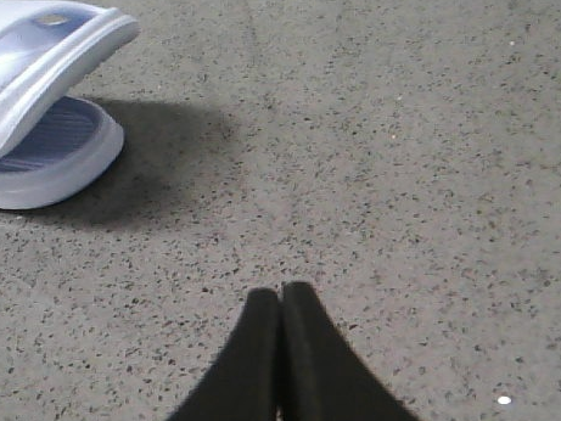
- range to point (343,119): 12.8 inches.
- point (318,29) to point (174,214) dist: 7.0 inches.
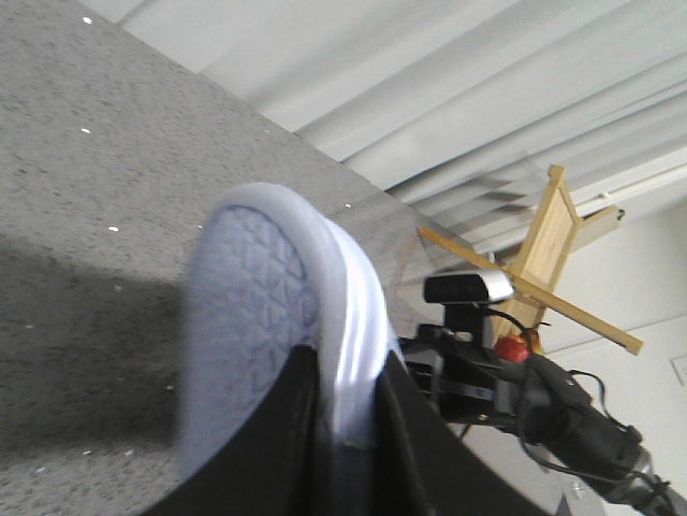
- range to point (361,350): 4.0 inches.
- point (60,269) to point (411,87) dist: 17.7 inches.
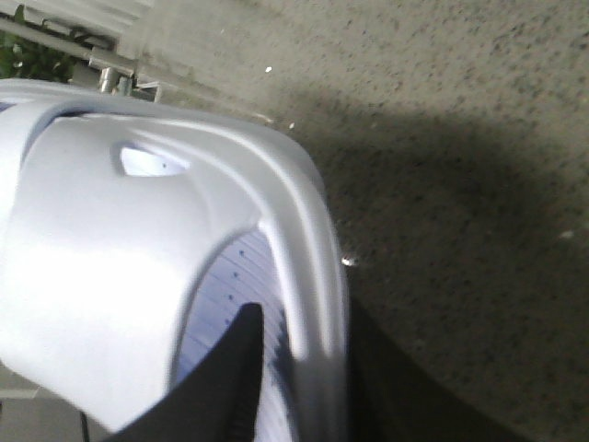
- range to point (284,55): 14.1 inches.
- point (201,314) to point (487,253) dist: 4.1 inches.
